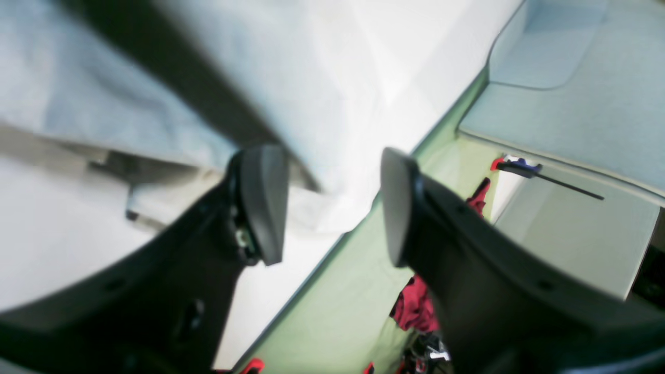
- How far from the camera would you say the point at <114, 130> is?
[1] 25.0 in [2] 5.7 in [3] 2.7 in [4] 12.0 in
- 2
- Estimate depth: the point at <96, 115>.
[1] 2.5 in [2] 5.4 in [3] 11.9 in
- 2
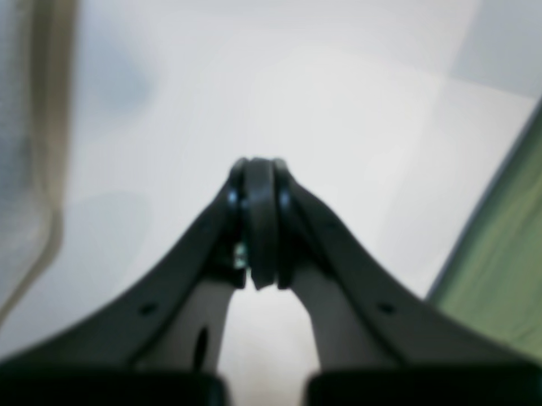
- How far from the camera would you say the point at <258, 29> is?
[1] 4.5 in [2] 2.9 in [3] 1.8 in [4] 7.0 in
- 4
- Estimate depth: the point at <20, 313>.
[1] 6.3 in [2] 3.4 in [3] 1.9 in
- 1
